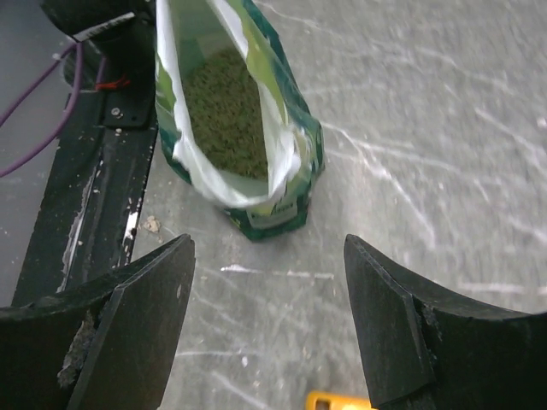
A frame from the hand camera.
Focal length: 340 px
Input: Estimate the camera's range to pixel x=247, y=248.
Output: Around 35 cm.
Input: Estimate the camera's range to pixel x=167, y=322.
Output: Around 11 cm.
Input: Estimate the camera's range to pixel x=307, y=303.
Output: Around 32 cm.
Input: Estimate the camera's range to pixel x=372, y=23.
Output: Around 42 cm.
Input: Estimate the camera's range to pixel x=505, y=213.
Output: Around 33 cm.
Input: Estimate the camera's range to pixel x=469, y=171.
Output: Around 35 cm.
